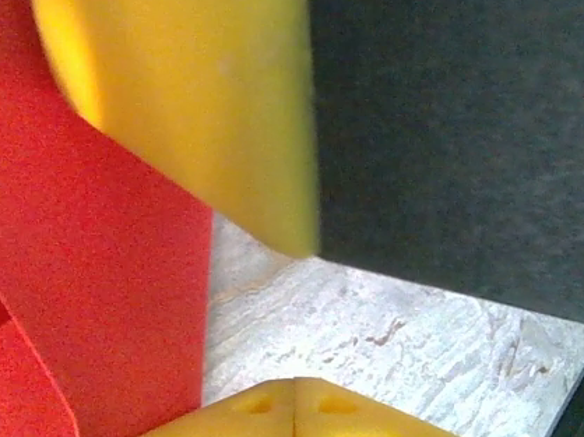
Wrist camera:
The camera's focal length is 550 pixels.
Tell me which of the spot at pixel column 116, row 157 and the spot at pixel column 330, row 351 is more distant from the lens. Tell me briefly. It's the spot at pixel column 330, row 351.
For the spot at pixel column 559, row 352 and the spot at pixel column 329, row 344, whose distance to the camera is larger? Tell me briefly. The spot at pixel column 559, row 352, I'd say.
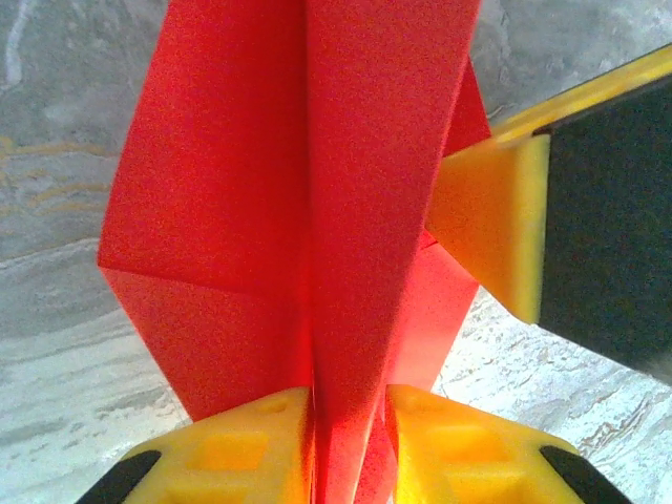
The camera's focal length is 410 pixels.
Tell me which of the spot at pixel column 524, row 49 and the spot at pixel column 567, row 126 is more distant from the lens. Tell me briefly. It's the spot at pixel column 524, row 49.
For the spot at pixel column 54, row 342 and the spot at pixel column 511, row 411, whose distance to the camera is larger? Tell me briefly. The spot at pixel column 511, row 411, I'd say.
